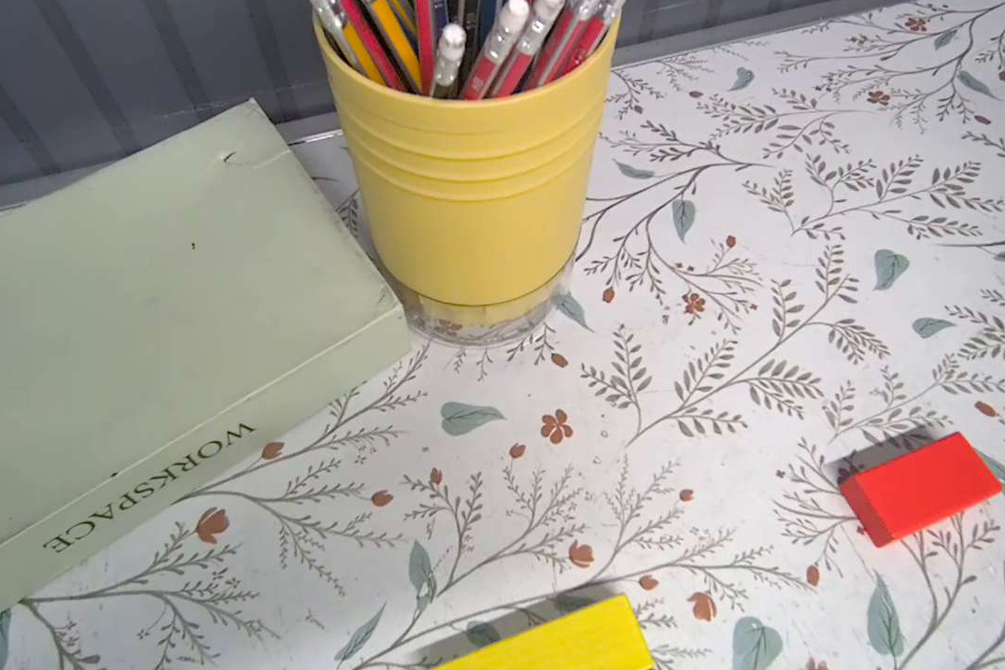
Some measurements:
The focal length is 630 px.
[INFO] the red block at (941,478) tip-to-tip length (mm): 65
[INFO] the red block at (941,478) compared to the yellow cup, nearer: yellow cup
